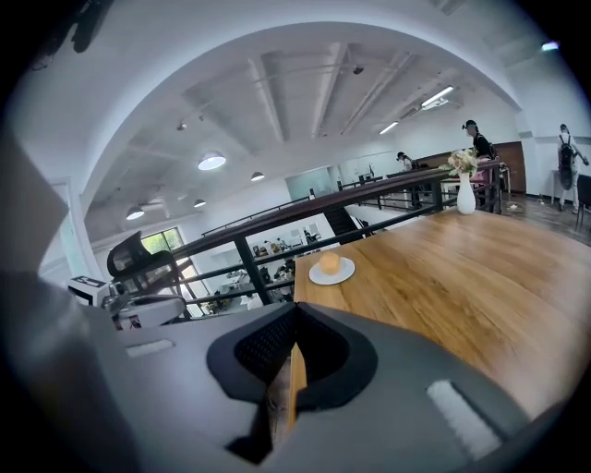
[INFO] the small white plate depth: 42 cm.
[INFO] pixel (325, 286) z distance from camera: 40 cm.
